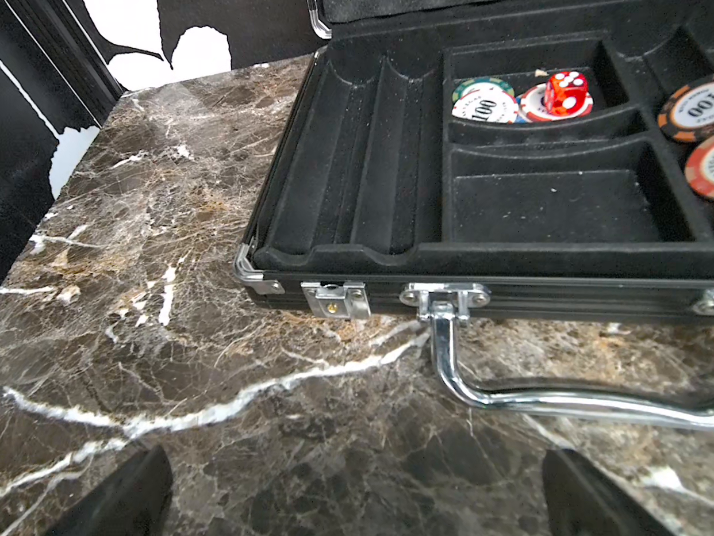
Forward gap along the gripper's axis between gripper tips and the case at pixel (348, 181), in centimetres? 16.1 cm
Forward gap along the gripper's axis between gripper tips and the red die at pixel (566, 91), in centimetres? 17.0 cm
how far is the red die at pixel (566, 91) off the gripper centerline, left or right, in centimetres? right: 12.1 cm
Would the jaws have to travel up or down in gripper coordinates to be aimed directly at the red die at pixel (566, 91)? up
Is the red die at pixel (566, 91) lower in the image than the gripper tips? no
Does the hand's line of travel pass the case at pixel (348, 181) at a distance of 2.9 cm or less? yes
